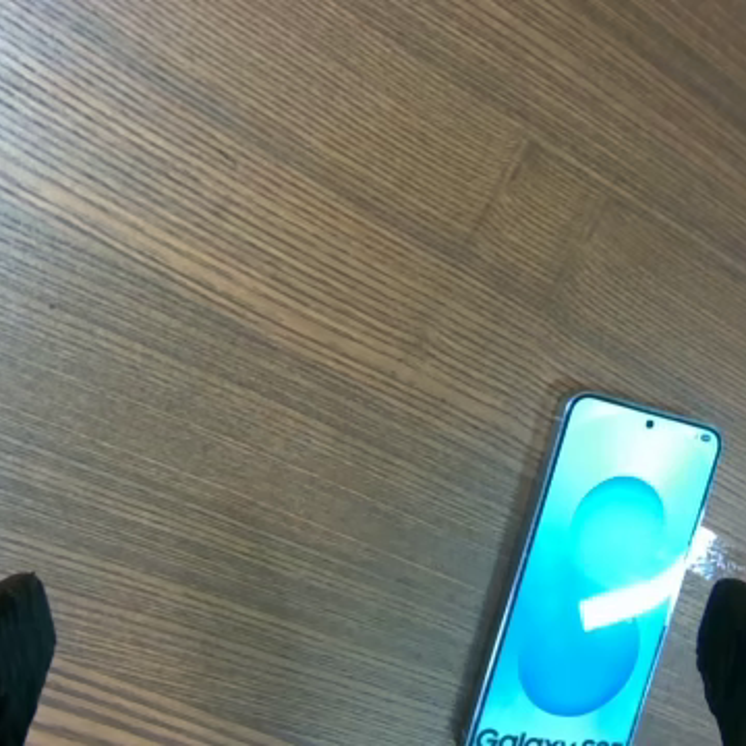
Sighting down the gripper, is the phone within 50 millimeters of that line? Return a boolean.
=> False
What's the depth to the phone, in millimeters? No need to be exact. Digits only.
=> 250
